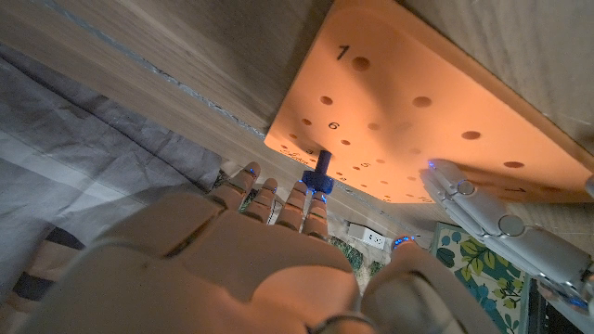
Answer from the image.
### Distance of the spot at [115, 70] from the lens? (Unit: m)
approx. 0.147 m

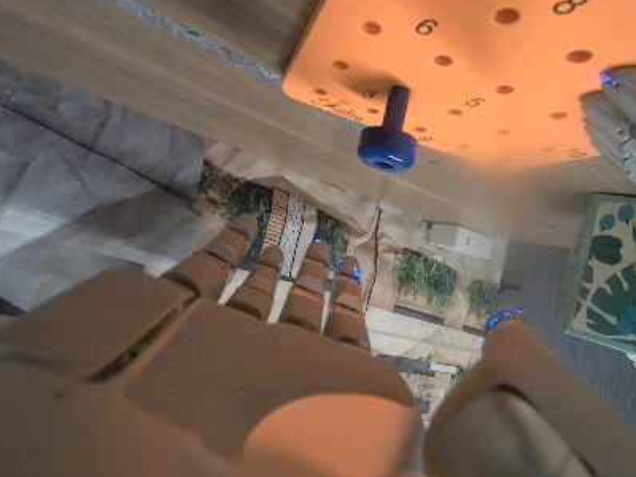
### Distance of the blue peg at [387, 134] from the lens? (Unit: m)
approx. 0.197 m

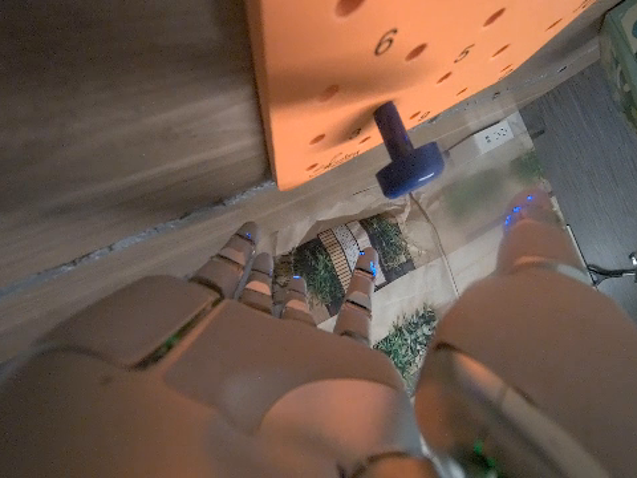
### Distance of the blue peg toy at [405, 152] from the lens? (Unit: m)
approx. 0.148 m

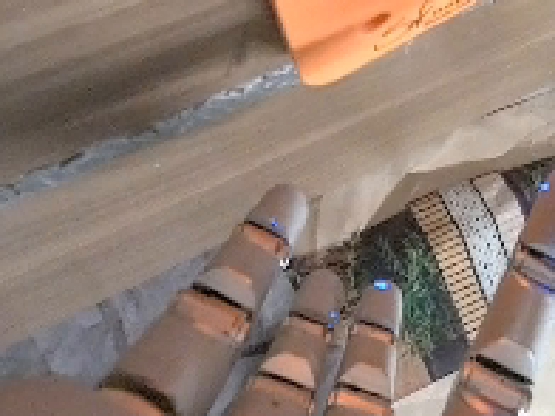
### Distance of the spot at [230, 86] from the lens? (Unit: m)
approx. 0.211 m

